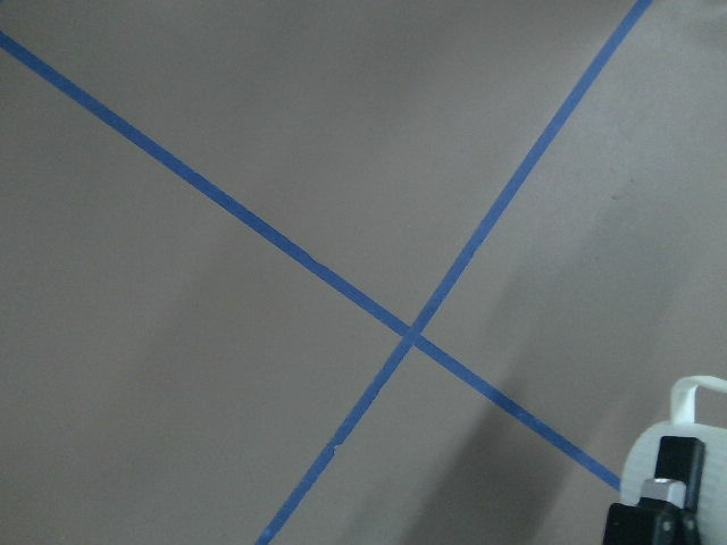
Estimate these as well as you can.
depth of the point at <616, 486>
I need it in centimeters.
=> 42.6cm
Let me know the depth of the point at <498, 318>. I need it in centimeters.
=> 41.8cm
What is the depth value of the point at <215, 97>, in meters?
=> 0.400m
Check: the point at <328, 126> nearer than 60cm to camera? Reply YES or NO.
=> YES
